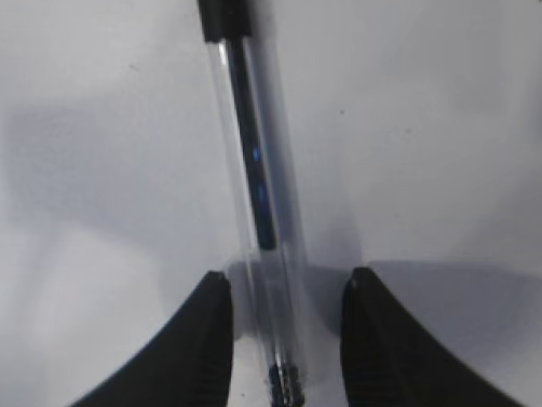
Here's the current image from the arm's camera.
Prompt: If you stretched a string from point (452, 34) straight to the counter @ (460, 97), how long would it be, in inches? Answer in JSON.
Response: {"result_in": 0.5}

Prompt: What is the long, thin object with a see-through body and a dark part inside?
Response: A pen

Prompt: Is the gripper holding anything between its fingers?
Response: No, the fingers look open

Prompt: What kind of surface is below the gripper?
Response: It is a plain, pale, flat surface with a few small dark specks and soft shadows.

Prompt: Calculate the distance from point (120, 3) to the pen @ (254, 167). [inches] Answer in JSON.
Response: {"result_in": 1.8}

